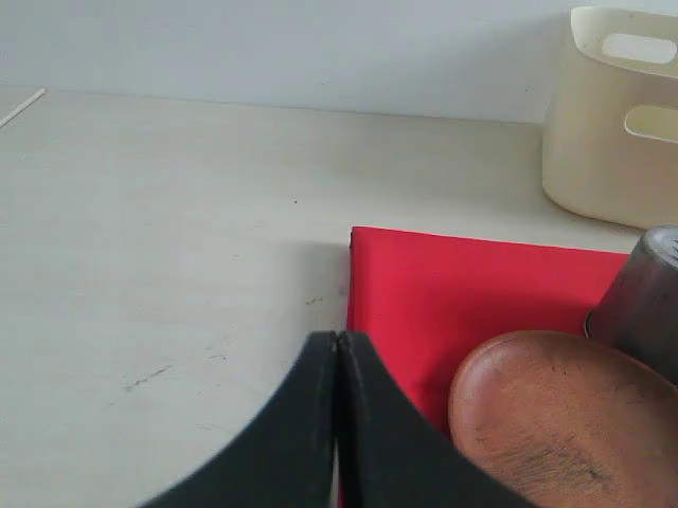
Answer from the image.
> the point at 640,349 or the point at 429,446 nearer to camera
the point at 429,446
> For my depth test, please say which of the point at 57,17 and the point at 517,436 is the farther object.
the point at 57,17
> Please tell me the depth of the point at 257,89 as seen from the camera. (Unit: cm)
66.2 centimeters
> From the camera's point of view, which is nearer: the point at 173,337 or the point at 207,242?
the point at 173,337
